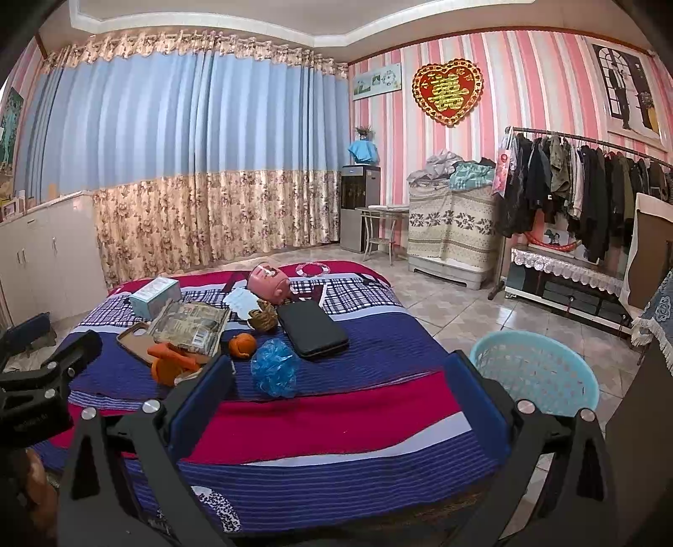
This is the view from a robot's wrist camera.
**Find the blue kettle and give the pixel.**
Not in frame

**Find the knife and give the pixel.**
Not in view

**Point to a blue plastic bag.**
273,368

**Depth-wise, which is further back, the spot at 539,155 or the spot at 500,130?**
The spot at 500,130

